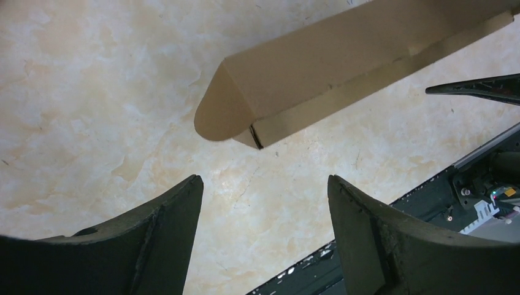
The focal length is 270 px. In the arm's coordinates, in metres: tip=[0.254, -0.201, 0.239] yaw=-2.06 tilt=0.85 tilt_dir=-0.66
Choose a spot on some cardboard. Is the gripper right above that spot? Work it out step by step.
Cardboard: at (282, 84)
Going straight down, the gripper lands at: (232, 155)
Error right in the image ≈ 0.014 m
Error up in the image ≈ 0.057 m
Image right, in the arm's axes = (cos(yaw), sin(yaw)) = (cos(-2.06), sin(-2.06)) = (-0.470, -0.883)
Image up, in the arm's axes = (-sin(yaw), cos(yaw)) = (0.883, -0.470)
Move = error right × image right + error up × image up = 0.014 × (-0.470, -0.883) + 0.057 × (0.883, -0.470) = (0.044, -0.039) m
New position = tip + move = (0.254, -0.201) + (0.044, -0.039) = (0.298, -0.240) m
Length of the move = √(0.044² + (-0.039)²) = 0.059 m
Lined up (within 0.02 m)? 0.059 ≥ 0.02, so no
